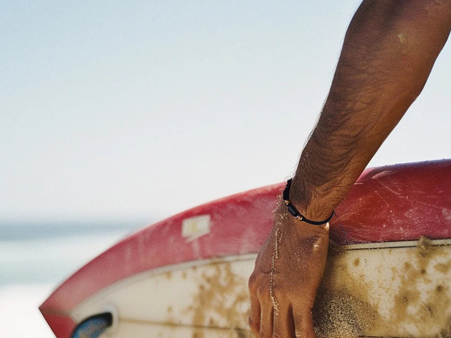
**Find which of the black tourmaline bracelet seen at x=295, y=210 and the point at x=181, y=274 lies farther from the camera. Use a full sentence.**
Looking at the black tourmaline bracelet seen at x=295, y=210 and the point at x=181, y=274, the one further back is the point at x=181, y=274.

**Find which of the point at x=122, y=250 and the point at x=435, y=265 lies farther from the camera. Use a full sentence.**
Looking at the point at x=122, y=250 and the point at x=435, y=265, the one further back is the point at x=122, y=250.

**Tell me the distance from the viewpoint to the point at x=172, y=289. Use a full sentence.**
The point at x=172, y=289 has a depth from the camera of 1.29 metres.

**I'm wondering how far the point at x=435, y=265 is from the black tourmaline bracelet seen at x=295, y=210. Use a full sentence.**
Taking depth into account, the black tourmaline bracelet seen at x=295, y=210 and the point at x=435, y=265 are 0.18 metres apart.

